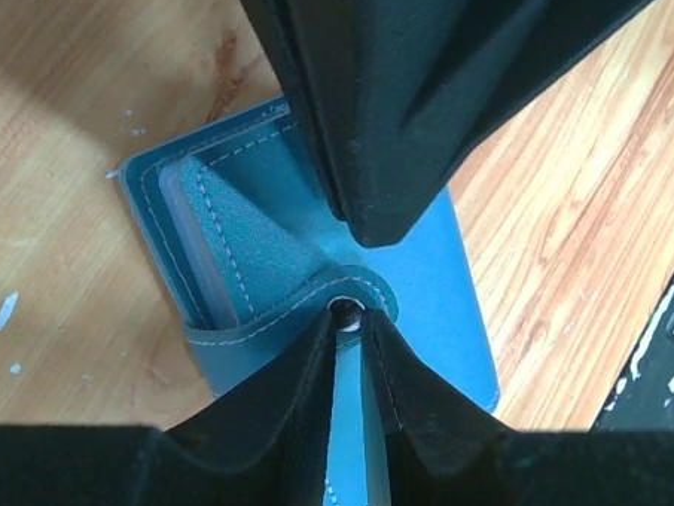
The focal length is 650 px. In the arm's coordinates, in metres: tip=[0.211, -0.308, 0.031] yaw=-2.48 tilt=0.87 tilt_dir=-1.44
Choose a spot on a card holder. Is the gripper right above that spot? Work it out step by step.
Card holder: at (259, 258)
Going straight down, the gripper lands at: (340, 315)
Error right in the picture ≈ -0.019 m
Error up in the picture ≈ 0.015 m
Picture right, in the arm's axes = (cos(yaw), sin(yaw)) = (cos(-2.48), sin(-2.48)) = (-0.789, -0.614)
Picture up, in the arm's axes = (-sin(yaw), cos(yaw)) = (0.614, -0.789)
Move = error right · picture right + error up · picture up = -0.019 · (-0.789, -0.614) + 0.015 · (0.614, -0.789) = (0.024, 0.000) m
Goal = tip + move = (0.211, -0.308) + (0.024, 0.000) = (0.235, -0.308) m
Length of the move = √(0.024² + 0.000²) = 0.024 m
Lined up (within 0.02 m)? 0.024 ≥ 0.02, so no
